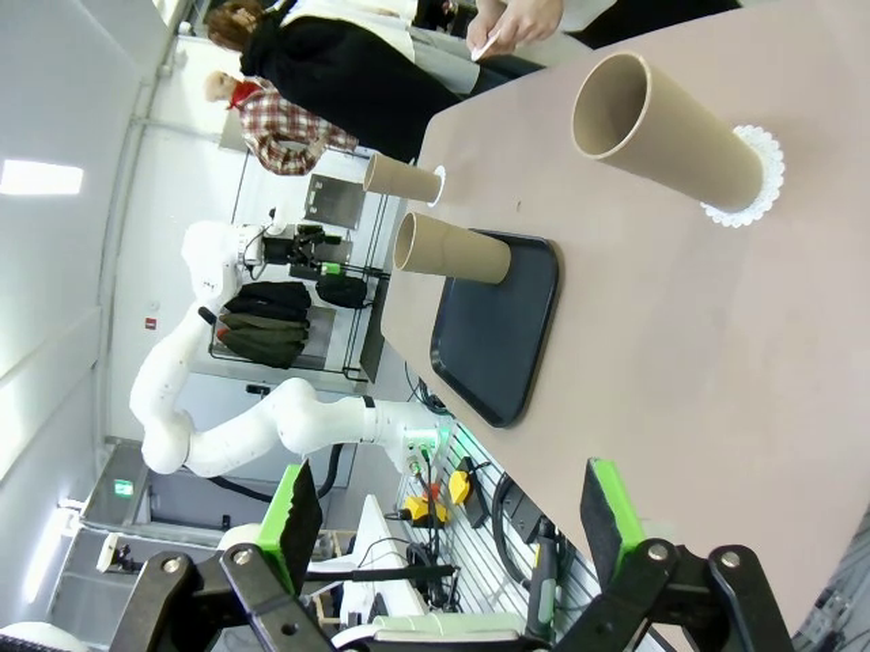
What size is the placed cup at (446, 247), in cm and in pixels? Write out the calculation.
Physical size ≈ 17.4 cm
Endpoints: (395, 239), (510, 258)
Size in pixels = sqrt((510 - 395)^2 + (258 - 239)^2) = 117 px
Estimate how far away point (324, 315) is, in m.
4.535
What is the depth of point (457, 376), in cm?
82.6
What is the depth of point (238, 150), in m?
3.928
